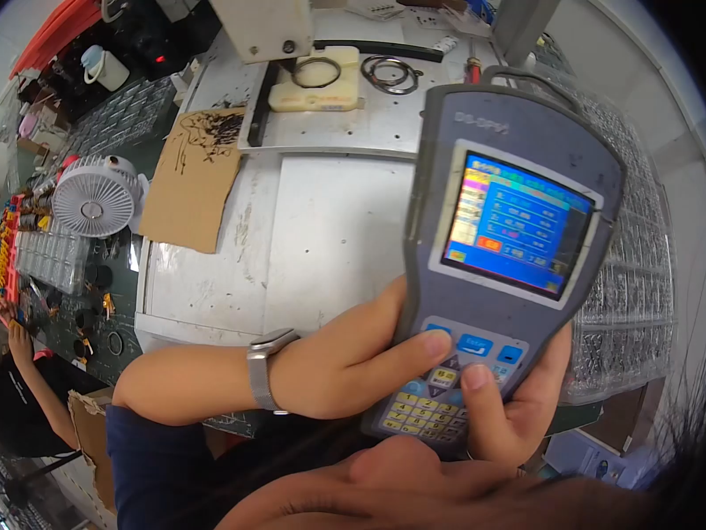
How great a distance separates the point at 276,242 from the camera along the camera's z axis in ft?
0.71

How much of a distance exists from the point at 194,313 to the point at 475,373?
241 mm

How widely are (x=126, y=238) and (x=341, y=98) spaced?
0.45 m

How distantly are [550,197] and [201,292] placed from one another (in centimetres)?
27.6

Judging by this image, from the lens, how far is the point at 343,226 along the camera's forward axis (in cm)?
21.7

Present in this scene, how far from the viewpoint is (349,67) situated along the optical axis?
20.8 centimetres

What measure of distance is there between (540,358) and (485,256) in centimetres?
7.1

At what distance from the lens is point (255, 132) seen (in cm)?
19.5

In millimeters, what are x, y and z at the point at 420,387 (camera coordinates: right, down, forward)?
(42, 73, 149)

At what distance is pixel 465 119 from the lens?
9.1 cm

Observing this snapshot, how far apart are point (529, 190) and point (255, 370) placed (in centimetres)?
17.4

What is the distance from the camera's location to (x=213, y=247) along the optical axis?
0.23 m

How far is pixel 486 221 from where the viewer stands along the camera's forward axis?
10.9 centimetres

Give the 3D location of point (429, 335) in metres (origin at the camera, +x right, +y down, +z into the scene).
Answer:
(0.039, 0.035, 0.129)

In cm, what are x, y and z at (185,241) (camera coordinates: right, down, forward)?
(-16.7, -2.5, 23.5)

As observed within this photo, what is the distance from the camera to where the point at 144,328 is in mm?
225

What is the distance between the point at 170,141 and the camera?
244mm

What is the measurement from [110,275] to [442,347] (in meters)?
0.58
